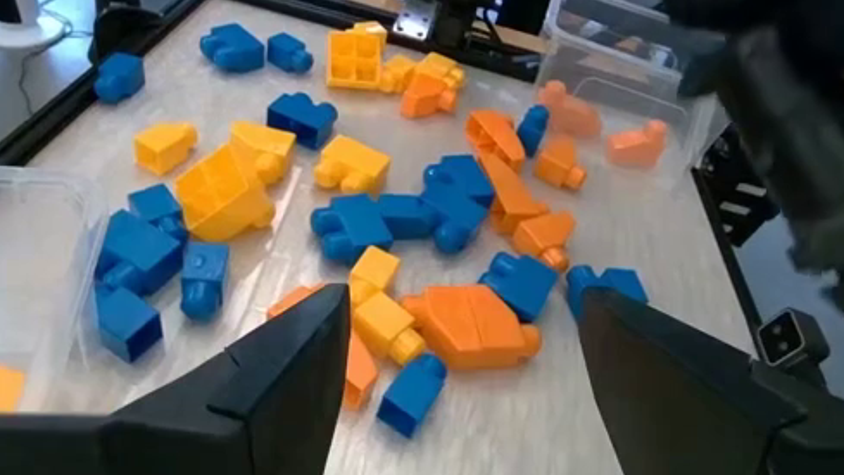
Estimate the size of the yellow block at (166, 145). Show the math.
Real size: about 6.2 cm
Edge pixels: (137, 160), (196, 131)
Size in the image = sqrt((196 - 137)^2 + (160 - 131)^2) = 66 px
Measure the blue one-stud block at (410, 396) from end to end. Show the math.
Real size: about 5.9 cm
Edge pixels: (391, 425), (436, 358)
Size in the image = sqrt((436 - 391)^2 + (425 - 358)^2) = 81 px
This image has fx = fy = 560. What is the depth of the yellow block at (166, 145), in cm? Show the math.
Distance from the camera = focal length * real size / size in the image = 560 * 6.2 / 66 = 52.6 cm
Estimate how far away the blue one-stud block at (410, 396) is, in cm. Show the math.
Distance from the camera = focal length * real size / size in the image = 560 * 5.9 / 81 = 40.8 cm
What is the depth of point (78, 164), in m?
0.530
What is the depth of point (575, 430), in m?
0.439
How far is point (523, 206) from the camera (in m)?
0.573
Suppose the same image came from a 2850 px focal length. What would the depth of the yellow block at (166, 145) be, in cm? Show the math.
Distance from the camera = focal length * real size / size in the image = 2850 * 6.2 / 66 = 267.7 cm
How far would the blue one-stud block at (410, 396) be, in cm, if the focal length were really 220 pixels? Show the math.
Distance from the camera = focal length * real size / size in the image = 220 * 5.9 / 81 = 16.0 cm
